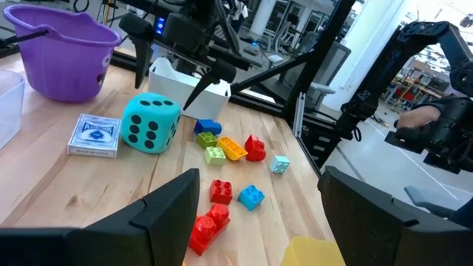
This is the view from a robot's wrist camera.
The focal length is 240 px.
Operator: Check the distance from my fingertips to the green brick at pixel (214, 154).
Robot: 35.4 cm.
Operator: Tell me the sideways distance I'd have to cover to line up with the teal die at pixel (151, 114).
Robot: Left by 15.0 cm.
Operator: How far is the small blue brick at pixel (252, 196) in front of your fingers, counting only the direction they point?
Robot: 24.4 cm.
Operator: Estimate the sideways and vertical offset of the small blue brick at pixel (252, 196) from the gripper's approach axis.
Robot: Right by 1.2 cm, down by 17.5 cm.
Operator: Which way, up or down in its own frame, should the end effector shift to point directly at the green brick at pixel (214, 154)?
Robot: Down.
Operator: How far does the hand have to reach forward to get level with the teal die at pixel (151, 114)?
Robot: 27.5 cm.
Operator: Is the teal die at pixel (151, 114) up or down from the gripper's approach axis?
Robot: Down.
